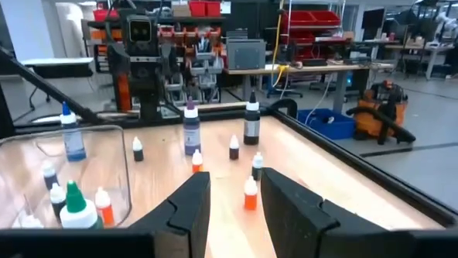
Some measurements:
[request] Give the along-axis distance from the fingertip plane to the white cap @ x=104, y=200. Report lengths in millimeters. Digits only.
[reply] 190
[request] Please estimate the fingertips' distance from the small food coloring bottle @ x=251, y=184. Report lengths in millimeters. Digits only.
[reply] 253
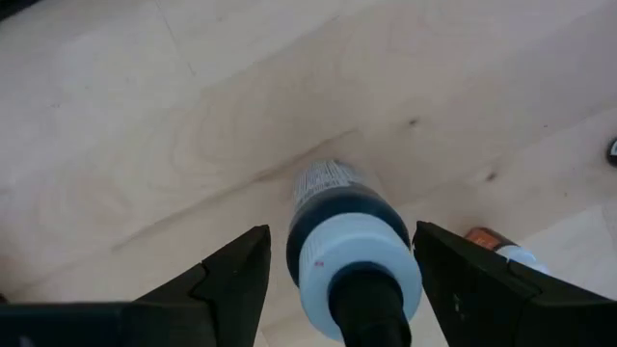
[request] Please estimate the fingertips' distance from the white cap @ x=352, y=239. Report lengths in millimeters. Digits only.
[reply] 40
